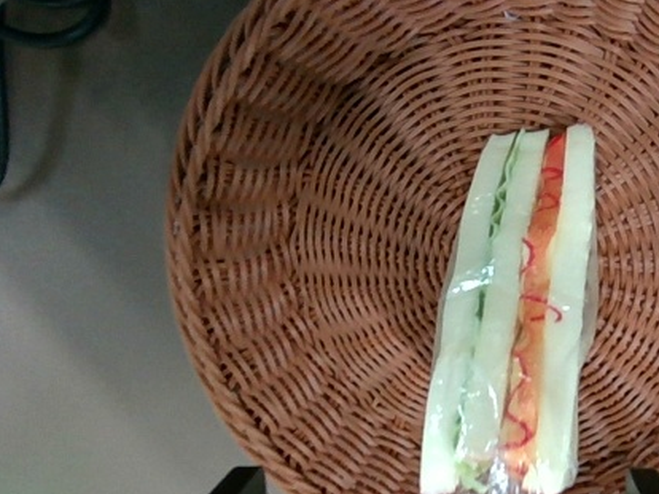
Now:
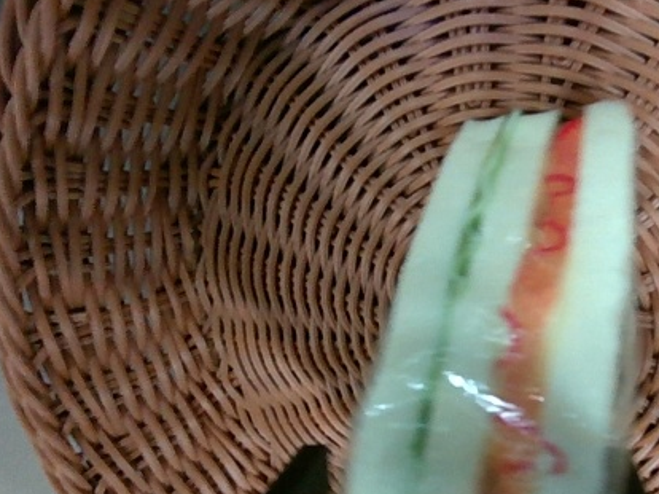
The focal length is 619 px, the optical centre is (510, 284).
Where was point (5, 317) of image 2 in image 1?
[183, 261]
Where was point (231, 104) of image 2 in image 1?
[321, 126]
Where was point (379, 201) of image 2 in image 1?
[421, 188]
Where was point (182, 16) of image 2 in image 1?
[301, 72]
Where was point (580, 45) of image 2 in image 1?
[548, 90]
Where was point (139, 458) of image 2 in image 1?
[254, 365]
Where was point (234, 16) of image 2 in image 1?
[331, 71]
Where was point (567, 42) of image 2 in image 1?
[540, 88]
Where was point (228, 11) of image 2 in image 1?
[328, 68]
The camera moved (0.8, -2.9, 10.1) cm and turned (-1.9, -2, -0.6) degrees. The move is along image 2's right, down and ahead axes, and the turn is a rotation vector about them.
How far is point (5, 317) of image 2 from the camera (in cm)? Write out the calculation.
Match in image 1: (183, 261)
Lens distortion: small
With the camera's turn undone = (183, 261) rotated by (1.9, 2, 0.6) degrees = (210, 238)
Parallax in x = 210 - 5 = 205 px
Pixels from centre = 210 - 510 = -300 px
Depth = (focal length * move right - pixels from centre * move ahead) / parallax = (619 * 0.8 - (-300) * 10.1) / 205 = (495.2 - (-3030)) / 205 = 3525.2 / 205 = 17.2 cm
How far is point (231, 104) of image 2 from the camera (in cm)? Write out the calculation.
Match in image 1: (321, 126)
Lens distortion: small
With the camera's turn undone = (321, 126) rotated by (1.9, 2, 0.6) degrees = (345, 104)
Parallax in x = 345 - 231 = 114 px
Pixels from centre = 345 - 510 = -165 px
Depth = (focal length * move right - pixels from centre * move ahead) / parallax = (619 * 0.8 - (-165) * 10.1) / 114 = (495.2 - (-1666.5)) / 114 = 2161.7 / 114 = 19.0 cm
